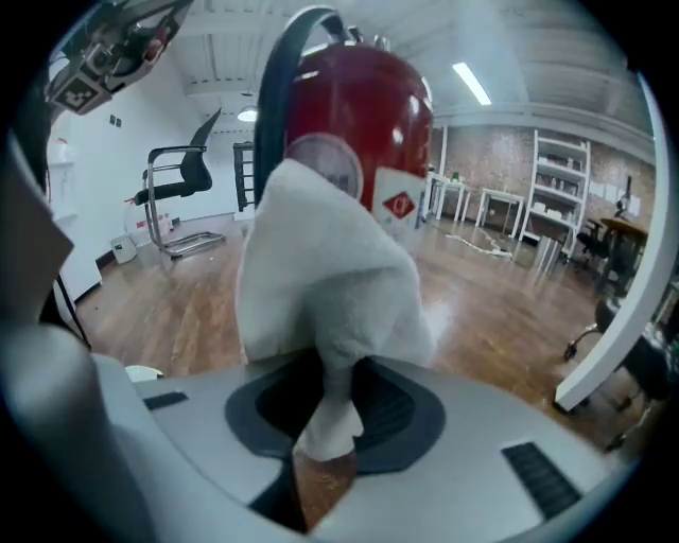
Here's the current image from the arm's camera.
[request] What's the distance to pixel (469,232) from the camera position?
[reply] Around 1832 mm.
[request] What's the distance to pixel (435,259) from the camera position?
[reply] Around 875 mm.
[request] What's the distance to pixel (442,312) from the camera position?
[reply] Around 458 mm.
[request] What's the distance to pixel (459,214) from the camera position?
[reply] Around 3398 mm.
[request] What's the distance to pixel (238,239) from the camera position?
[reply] Around 1131 mm.
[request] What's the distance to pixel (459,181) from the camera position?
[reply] Around 2771 mm.
